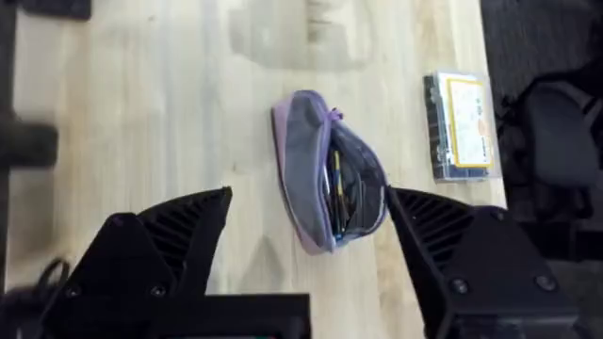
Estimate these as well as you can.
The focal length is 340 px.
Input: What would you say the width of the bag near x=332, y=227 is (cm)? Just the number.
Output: 13.0
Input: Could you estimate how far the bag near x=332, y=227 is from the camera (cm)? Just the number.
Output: 46.9
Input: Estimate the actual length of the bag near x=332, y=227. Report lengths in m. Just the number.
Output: 0.214
